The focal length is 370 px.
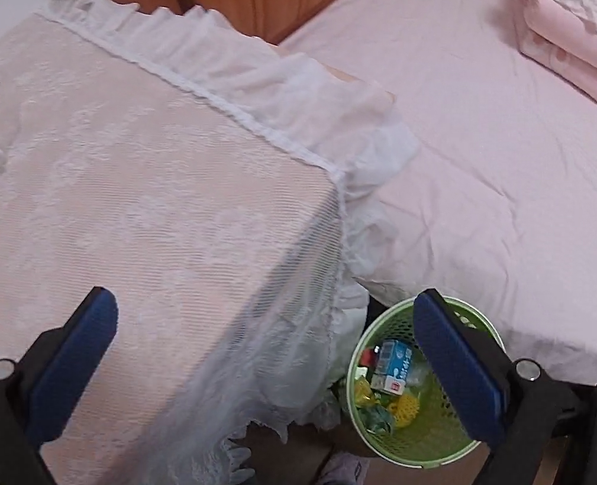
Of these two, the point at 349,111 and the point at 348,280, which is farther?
the point at 348,280

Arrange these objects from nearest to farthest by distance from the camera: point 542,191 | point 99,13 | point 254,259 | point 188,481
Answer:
point 254,259, point 99,13, point 188,481, point 542,191

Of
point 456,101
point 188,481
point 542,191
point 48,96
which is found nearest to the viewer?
point 48,96

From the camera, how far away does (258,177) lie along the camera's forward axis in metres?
0.268

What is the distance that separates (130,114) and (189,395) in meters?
0.247

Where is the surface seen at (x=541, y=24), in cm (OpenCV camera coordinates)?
(74.6, -60.0, 75.4)

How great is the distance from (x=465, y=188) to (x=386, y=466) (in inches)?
30.97

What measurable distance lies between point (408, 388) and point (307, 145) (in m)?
0.604

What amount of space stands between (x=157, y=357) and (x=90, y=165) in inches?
6.87

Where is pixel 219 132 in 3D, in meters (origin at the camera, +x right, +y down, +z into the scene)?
(-0.065, -0.090, 0.285)

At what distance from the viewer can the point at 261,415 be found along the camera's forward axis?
647mm

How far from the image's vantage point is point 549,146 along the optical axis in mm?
728

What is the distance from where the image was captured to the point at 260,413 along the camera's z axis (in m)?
0.633

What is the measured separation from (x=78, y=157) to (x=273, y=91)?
184 millimetres

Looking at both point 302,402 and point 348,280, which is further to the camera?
point 302,402

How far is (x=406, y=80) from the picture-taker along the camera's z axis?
0.772m

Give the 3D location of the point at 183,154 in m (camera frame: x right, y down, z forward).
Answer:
(-0.092, -0.070, 0.276)

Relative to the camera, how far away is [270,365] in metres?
0.427

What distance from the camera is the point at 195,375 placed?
211mm

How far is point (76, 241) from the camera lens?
240 mm

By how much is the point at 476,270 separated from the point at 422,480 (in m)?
0.722

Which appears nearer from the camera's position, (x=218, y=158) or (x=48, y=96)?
(x=218, y=158)

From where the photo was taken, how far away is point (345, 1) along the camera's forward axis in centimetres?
91.7
